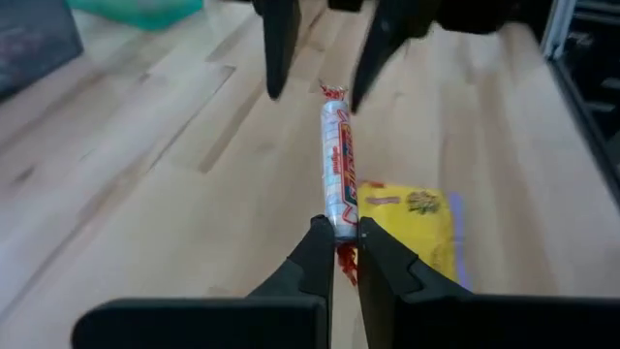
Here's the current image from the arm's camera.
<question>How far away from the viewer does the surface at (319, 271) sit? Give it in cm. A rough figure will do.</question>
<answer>From where the picture was taken, the surface at (319, 271) is about 7 cm away.</answer>
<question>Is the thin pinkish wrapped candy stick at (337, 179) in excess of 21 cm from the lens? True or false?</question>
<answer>false</answer>
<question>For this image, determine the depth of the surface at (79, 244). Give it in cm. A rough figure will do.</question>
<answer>Seen from the camera, the surface at (79, 244) lies at a depth of 20 cm.</answer>
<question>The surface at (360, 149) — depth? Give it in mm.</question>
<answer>Looking through the camera, the surface at (360, 149) is about 272 mm away.</answer>
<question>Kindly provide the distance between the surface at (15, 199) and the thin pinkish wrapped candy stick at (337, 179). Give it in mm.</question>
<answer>As the crow flies, the surface at (15, 199) to the thin pinkish wrapped candy stick at (337, 179) is 242 mm.</answer>
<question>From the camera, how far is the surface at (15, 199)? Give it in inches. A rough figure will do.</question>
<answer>Relative to the camera, the surface at (15, 199) sits at a depth of 9 in.</answer>
